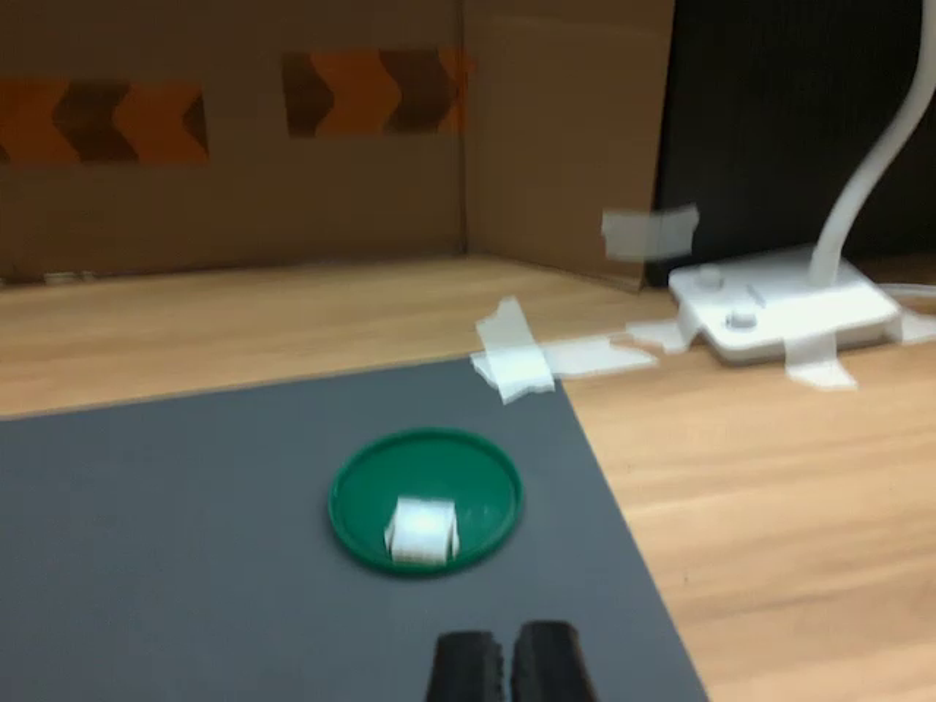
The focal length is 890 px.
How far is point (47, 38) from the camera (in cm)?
49.5
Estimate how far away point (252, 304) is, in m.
0.555
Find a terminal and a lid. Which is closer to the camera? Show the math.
Terminal: at (421, 528), depth ≈ 38.2 cm
Lid: at (440, 464), depth ≈ 42.5 cm
Comparison: 38.2 < 42.5
Closer to the camera: terminal
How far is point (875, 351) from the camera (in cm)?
50.2
